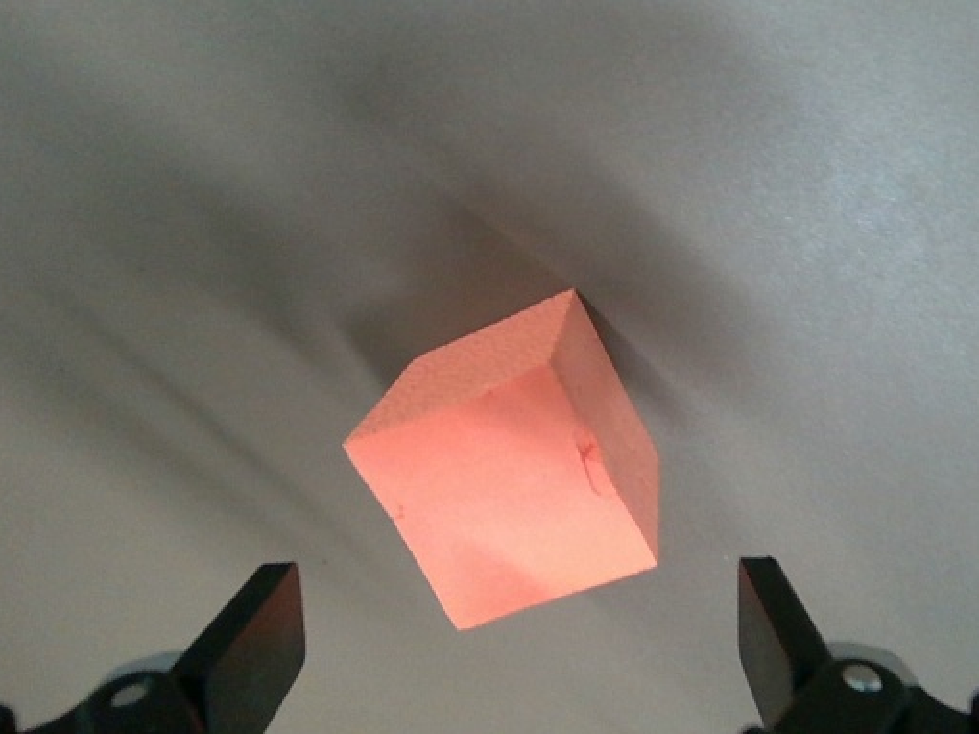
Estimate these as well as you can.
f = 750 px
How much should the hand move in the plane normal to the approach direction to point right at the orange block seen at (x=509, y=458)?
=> 0.3 centimetres to the left, 2.4 centimetres up
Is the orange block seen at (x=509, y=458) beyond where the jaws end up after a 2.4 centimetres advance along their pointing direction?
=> no
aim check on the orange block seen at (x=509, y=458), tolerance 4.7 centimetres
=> yes
